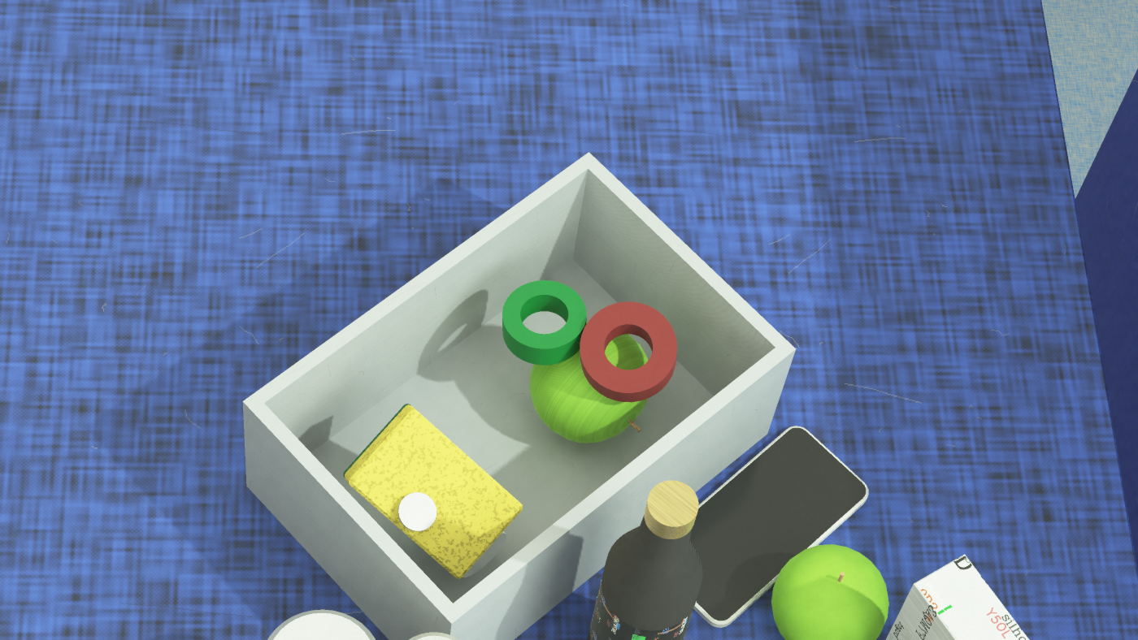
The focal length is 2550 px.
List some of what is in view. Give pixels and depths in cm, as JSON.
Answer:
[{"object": "coin", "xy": [417, 512], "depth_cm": 162.1}]

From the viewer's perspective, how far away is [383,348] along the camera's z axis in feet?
5.541

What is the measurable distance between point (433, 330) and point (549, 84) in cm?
26.3

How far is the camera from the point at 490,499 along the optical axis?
1636 mm

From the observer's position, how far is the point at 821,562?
164.9cm

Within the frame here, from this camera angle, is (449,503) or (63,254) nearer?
(449,503)

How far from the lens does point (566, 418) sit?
1.697 metres

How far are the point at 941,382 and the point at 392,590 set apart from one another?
0.445 meters

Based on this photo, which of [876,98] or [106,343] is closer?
[106,343]

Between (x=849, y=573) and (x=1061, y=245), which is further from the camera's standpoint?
(x=1061, y=245)

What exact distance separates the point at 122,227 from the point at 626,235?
0.363m

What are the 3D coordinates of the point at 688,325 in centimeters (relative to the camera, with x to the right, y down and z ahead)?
(8.2, 0.4, 174.5)

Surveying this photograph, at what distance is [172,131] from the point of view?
1853 millimetres

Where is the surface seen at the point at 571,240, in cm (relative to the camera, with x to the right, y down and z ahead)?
(0.1, -5.6, 179.6)

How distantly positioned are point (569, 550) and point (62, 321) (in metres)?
0.407

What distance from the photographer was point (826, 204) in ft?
6.140

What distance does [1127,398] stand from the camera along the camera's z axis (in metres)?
2.159

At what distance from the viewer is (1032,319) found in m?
1.837
